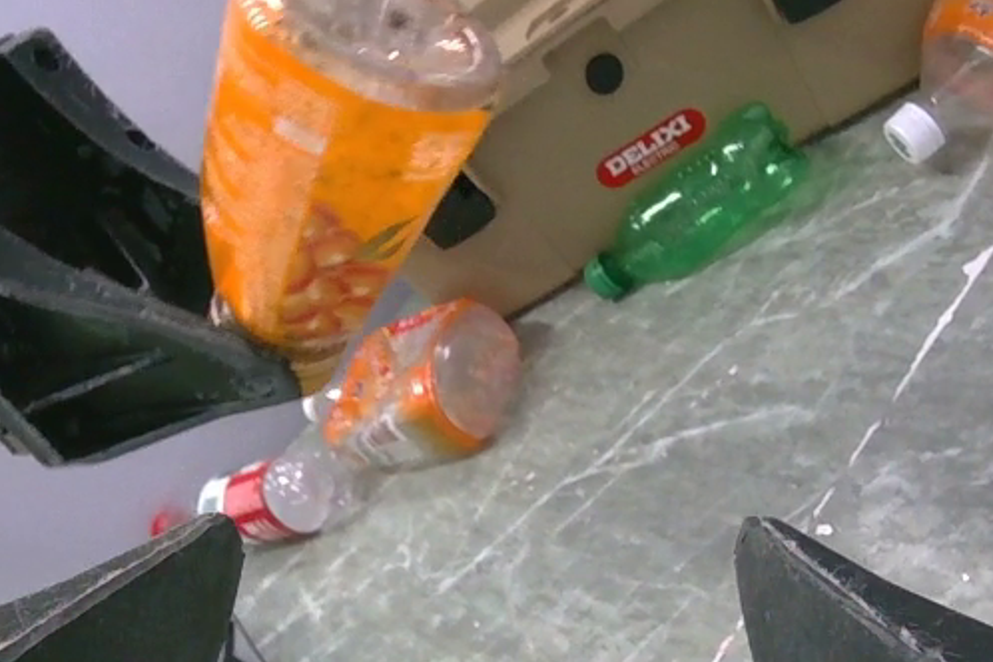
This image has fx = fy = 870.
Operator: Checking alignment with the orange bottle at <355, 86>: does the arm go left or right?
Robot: Easy: left.
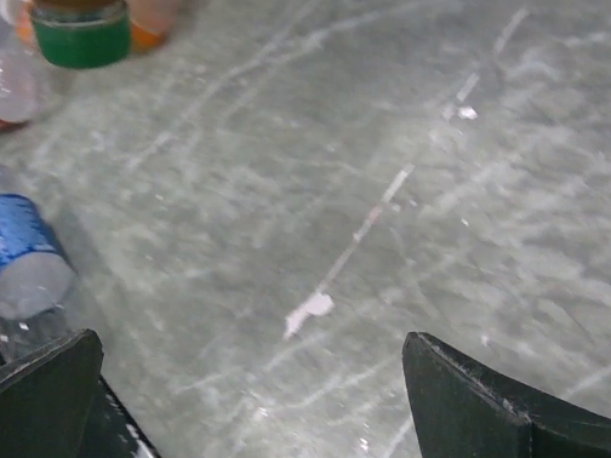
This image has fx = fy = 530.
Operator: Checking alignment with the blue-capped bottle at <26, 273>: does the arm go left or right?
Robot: Easy: left.
